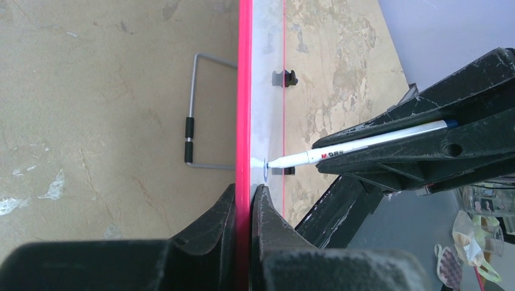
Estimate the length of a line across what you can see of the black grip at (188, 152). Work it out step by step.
Physical span ≈ 2.7 cm
Edges: (188, 141), (188, 162)
Span in the image = 162 - 141 = 21 px
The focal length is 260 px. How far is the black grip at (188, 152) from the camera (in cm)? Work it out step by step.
Distance = focal length × physical span / span in the image = 260 × 2.7 / 21 = 33.4 cm
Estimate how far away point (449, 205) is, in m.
0.848
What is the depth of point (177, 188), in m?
0.333
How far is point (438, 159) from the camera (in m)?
0.158
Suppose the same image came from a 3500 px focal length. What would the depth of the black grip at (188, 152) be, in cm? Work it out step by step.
Distance = focal length × physical span / span in the image = 3500 × 2.7 / 21 = 450.0 cm
